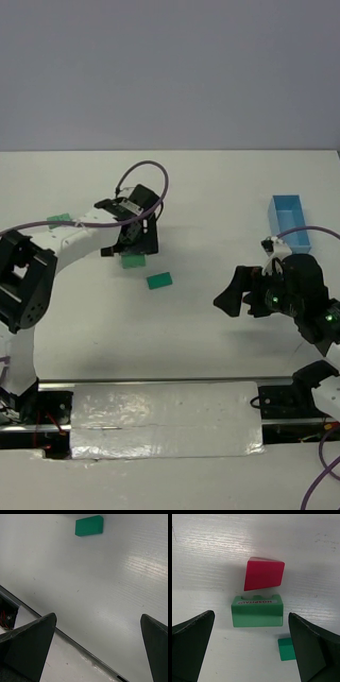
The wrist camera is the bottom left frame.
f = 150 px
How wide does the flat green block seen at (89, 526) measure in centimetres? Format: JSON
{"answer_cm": 3.2}
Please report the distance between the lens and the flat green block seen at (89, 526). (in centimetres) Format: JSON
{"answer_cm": 28.2}
